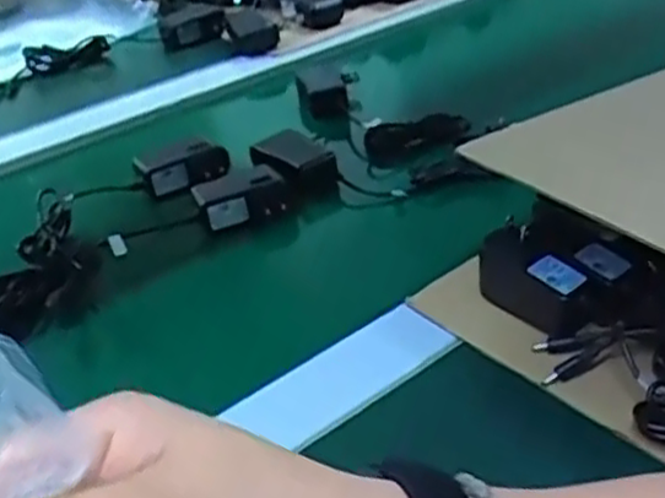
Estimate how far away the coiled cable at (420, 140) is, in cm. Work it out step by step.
Opposite edges: (364, 146), (471, 127)
Actual size ≈ 10.0 cm
Apparent size = √((471 - 364)² + (146 - 127)²) = 109 px
Focal length ≈ 840 px
Depth = focal length × actual size / apparent size = 840 × 10.0 / 109 = 77.1 cm
